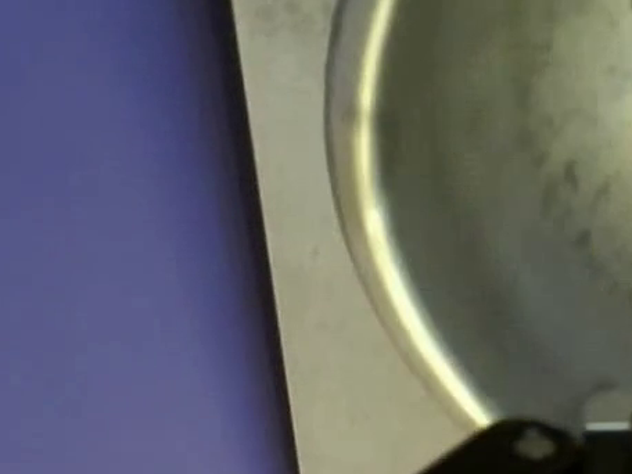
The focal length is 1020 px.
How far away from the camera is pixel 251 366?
343 millimetres

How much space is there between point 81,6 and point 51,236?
5.5 cm

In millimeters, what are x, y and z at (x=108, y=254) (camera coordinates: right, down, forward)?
(-50, 4, 272)

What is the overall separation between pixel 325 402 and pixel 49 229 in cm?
12.3

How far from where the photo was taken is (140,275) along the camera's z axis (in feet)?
0.93

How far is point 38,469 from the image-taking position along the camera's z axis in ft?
0.94

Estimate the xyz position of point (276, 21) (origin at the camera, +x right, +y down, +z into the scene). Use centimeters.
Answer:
(-0.8, -4.9, 23.8)

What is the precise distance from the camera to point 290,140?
264 millimetres

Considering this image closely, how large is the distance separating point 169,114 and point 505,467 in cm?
17.3

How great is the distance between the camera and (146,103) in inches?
10.19

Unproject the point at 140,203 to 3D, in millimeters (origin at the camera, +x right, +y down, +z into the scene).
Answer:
(-43, -8, 272)

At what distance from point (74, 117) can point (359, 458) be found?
0.17 metres

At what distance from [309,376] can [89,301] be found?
3.41 inches

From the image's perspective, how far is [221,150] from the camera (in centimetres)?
28.5

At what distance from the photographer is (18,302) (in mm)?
256

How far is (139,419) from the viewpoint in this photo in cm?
31.0

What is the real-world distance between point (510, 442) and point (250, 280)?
208 millimetres

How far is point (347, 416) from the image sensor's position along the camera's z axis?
1.131 feet
